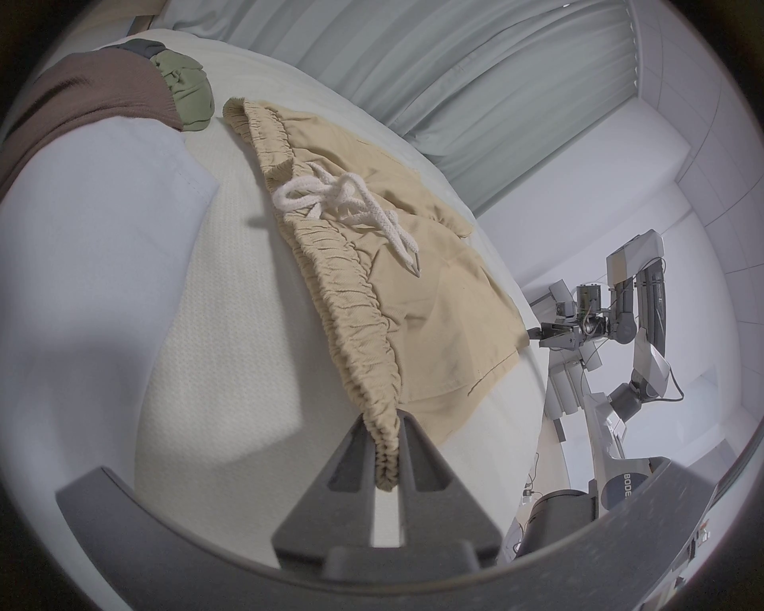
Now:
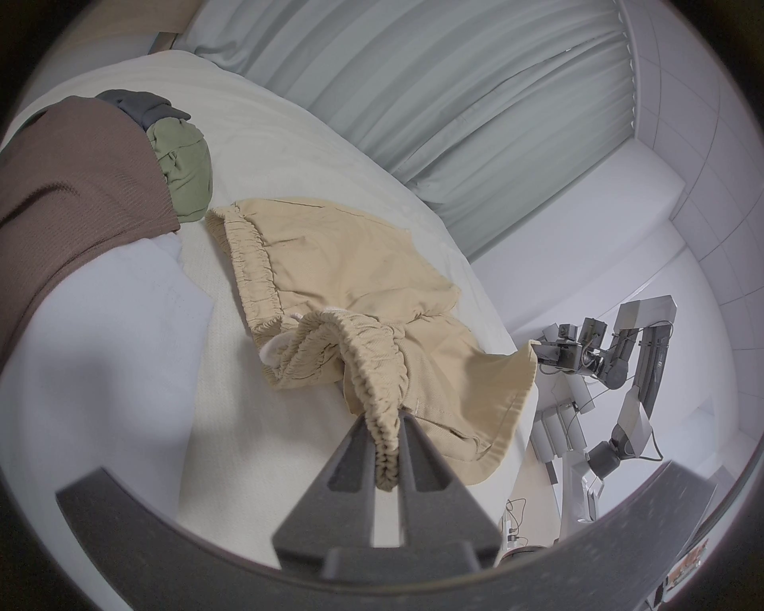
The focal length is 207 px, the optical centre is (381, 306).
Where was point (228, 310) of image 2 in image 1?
[235, 192]
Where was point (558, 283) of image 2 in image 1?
[565, 239]
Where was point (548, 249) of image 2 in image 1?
[554, 204]
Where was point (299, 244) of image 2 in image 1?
[311, 139]
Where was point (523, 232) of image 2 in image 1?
[527, 186]
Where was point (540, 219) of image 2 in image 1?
[544, 173]
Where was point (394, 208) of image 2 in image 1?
[396, 151]
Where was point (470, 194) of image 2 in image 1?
[471, 146]
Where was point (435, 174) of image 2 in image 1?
[433, 125]
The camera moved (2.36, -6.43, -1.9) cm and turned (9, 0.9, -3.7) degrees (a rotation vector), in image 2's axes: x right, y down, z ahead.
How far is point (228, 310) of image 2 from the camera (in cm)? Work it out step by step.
In image 1: (235, 192)
Lens distortion: too large to triangulate
Estimated depth ≈ 13.3 cm
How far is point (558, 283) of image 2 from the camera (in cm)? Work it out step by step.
In image 1: (565, 239)
Lens distortion: too large to triangulate
Estimated depth ≈ 165.5 cm
